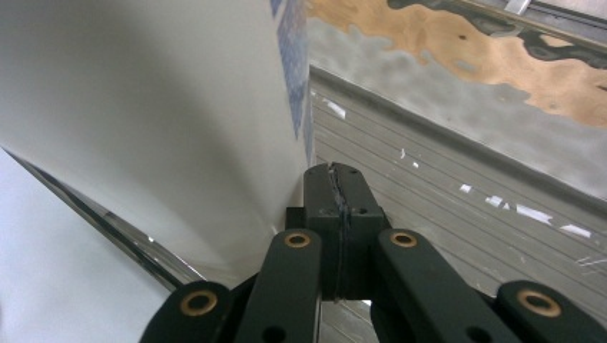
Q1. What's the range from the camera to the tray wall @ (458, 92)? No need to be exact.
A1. ~17cm

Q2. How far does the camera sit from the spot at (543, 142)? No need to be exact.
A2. ~16cm

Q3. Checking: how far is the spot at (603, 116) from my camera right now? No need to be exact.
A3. ~13cm

